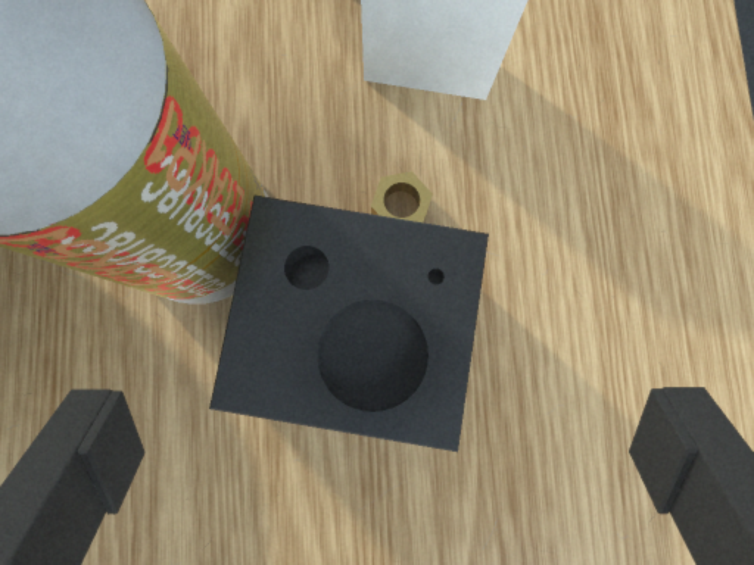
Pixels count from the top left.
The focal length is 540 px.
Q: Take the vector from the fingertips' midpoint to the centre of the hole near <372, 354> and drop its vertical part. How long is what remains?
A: 0.6 inches
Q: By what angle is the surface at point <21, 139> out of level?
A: 67°
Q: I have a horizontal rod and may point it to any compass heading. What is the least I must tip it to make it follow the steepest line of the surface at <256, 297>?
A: 0°
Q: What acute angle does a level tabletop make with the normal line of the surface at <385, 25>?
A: 0°
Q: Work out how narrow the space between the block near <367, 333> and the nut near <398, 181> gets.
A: 0.3 inches
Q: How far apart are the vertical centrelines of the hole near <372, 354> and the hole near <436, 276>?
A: 1.0 inches
